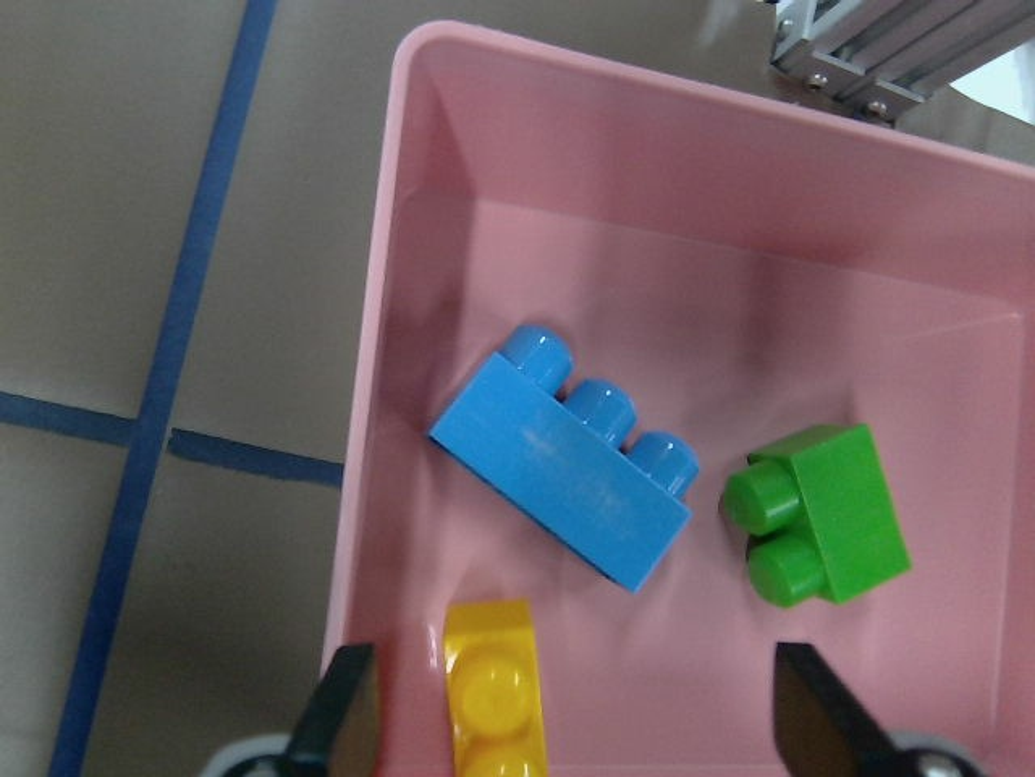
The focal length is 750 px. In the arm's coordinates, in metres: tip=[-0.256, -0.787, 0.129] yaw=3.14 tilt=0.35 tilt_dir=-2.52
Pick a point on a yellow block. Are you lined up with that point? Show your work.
Yellow block: pixel (490, 635)
Spot straight below the gripper: (459, 573)
Offset right in the picture ≈ 0.003 m
Offset up in the picture ≈ -0.015 m
Picture right, in the arm's axes = (cos(yaw), sin(yaw)) = (cos(3.14), sin(3.14)) = (-1.000, 0.002)
Picture up, in the arm's axes = (-sin(yaw), cos(yaw)) = (-0.002, -1.000)
Move = offset right × picture right + offset up × picture up = 0.003 × (-1.000, 0.002) + (-0.015) × (-0.002, -1.000) = (-0.003, 0.015) m
New position = tip + move = (-0.256, -0.787) + (-0.003, 0.015) = (-0.259, -0.772) m
Distance to move = √((-0.003)² + 0.015²) = 0.015 m
Lined up (within 0.02 m)? 0.015 < 0.02, so yes
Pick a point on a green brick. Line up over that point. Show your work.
Green brick: pixel (814, 505)
Spot straight below the gripper: (459, 573)
Offset right in the picture ≈ 0.132 m
Offset up in the picture ≈ 0.022 m
Picture right, in the arm's axes = (cos(yaw), sin(yaw)) = (cos(3.14), sin(3.14)) = (-1.000, 0.002)
Picture up, in the arm's axes = (-sin(yaw), cos(yaw)) = (-0.002, -1.000)
Move = offset right × picture right + offset up × picture up = 0.132 × (-1.000, 0.002) + 0.022 × (-0.002, -1.000) = (-0.132, -0.022) m
New position = tip + move = (-0.256, -0.787) + (-0.132, -0.022) = (-0.388, -0.809) m
Distance to move = √((-0.132)² + (-0.022)²) = 0.134 m
Already lined up (within 0.02 m)? 0.134 ≥ 0.02, so no
